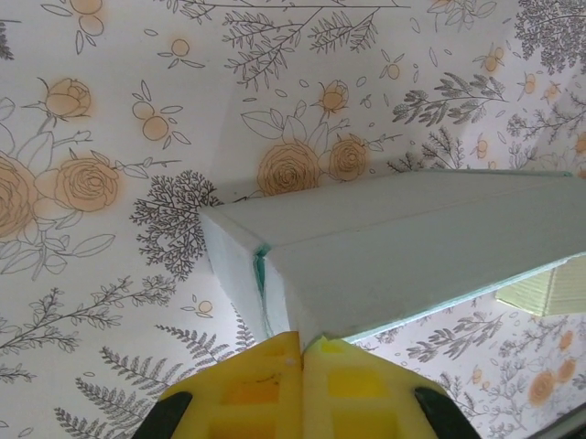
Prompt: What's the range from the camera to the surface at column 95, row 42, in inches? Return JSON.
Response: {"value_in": 6.5}

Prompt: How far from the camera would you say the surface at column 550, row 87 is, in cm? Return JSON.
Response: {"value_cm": 29.4}

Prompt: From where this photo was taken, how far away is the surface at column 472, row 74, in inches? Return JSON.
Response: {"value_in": 10.1}

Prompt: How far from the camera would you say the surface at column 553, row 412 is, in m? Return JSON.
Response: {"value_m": 0.383}

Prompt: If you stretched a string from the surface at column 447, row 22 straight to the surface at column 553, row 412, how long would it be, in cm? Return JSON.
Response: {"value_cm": 41.2}

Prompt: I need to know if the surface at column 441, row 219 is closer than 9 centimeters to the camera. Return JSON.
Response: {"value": false}

